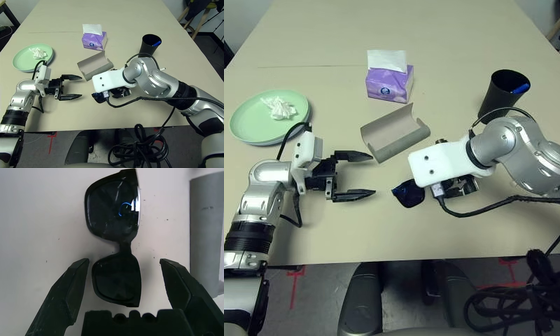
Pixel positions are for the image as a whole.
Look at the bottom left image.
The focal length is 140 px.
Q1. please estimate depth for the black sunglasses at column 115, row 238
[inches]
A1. About 5 inches.

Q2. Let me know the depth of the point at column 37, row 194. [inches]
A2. That's 5 inches.

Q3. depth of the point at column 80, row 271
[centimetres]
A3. The camera is 10 centimetres from the point at column 80, row 271.

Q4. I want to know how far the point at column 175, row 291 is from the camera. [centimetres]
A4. 10 centimetres or so.

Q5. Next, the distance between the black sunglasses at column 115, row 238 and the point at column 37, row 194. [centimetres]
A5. About 8 centimetres, straight-line.

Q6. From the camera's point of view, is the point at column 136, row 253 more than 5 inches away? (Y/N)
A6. Y

